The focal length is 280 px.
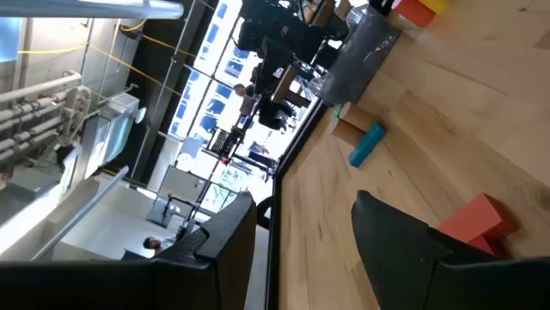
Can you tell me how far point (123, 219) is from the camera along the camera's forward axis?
425.2cm

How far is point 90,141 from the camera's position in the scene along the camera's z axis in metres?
3.950

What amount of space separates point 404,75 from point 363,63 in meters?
0.153

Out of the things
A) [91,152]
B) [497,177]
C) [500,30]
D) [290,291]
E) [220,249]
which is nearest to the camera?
[220,249]

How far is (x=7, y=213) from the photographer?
3.056m

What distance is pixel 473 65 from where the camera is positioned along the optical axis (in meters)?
0.282

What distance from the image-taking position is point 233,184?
3964 millimetres

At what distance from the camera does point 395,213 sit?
0.274ft

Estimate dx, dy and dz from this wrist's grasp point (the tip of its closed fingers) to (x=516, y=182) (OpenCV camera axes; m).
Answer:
(0.161, -0.001, 0.087)

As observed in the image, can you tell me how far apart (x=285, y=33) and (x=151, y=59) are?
13.902 feet

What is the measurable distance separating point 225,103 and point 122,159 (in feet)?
6.930

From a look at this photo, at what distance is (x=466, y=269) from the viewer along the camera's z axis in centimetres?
4.9

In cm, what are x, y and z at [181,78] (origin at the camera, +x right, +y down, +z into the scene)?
(-144.0, -118.5, 417.1)

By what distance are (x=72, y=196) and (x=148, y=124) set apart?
4.933 feet

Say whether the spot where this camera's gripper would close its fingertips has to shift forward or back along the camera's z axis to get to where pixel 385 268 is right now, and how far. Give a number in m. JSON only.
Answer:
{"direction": "back", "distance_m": 0.031}

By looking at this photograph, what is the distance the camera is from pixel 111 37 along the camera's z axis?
144.64 inches

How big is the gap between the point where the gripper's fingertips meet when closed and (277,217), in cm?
60.8

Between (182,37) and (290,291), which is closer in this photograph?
(290,291)

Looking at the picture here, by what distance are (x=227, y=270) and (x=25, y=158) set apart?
4.496m

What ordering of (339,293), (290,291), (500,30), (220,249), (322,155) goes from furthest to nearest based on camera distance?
(322,155), (290,291), (339,293), (500,30), (220,249)

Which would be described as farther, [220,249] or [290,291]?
[290,291]

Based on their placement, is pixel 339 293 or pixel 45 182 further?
pixel 45 182

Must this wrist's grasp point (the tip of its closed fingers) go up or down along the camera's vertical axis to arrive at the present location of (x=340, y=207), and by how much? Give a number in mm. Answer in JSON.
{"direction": "down", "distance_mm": 54}

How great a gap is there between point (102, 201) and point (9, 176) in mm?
1221

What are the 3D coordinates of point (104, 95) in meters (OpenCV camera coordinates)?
(-2.561, -0.925, 4.080)

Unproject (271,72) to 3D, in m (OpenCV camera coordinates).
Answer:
(-0.011, -0.168, 0.550)

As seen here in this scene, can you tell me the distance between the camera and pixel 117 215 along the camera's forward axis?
13.931 feet
